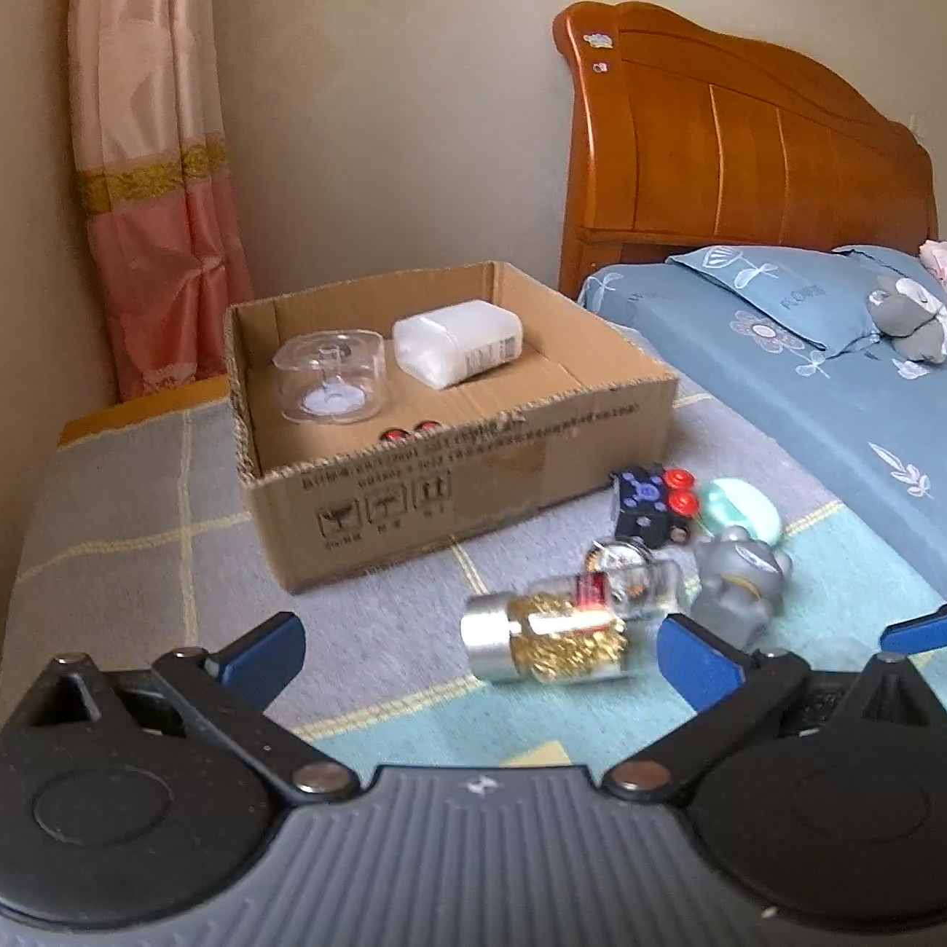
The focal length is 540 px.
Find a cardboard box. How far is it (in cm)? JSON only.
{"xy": [487, 466], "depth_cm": 28.1}
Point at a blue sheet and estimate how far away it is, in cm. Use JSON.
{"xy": [851, 379], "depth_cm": 75.0}
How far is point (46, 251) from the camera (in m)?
0.453
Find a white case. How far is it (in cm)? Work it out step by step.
Location: (456, 342)
Edges: (396, 361), (522, 327)
Apparent span = √((522 − 396)² + (361 − 327)²) = 131 px
Physical span ≈ 10.4 cm
Distance = focal length × physical span / apparent span = 540 × 10.4 / 131 = 42.9 cm
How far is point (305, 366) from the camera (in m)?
0.338
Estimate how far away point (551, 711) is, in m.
0.230
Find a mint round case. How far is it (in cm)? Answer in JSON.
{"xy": [741, 511], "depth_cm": 30.3}
